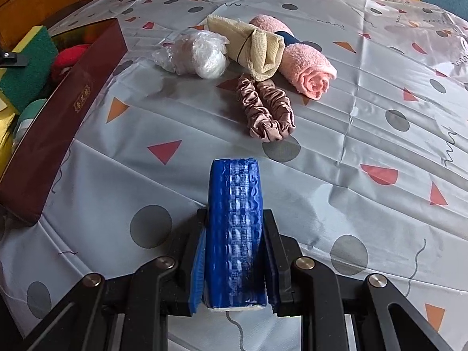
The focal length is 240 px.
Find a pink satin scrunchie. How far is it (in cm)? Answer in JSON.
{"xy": [265, 110], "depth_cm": 19.6}
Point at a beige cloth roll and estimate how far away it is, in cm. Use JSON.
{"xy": [250, 46], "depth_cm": 21.3}
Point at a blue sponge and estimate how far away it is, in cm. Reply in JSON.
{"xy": [234, 224], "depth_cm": 10.2}
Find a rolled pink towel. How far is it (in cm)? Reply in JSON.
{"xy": [306, 66], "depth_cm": 19.9}
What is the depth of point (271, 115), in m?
0.198
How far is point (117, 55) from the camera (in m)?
0.280
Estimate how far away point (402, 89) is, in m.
0.238
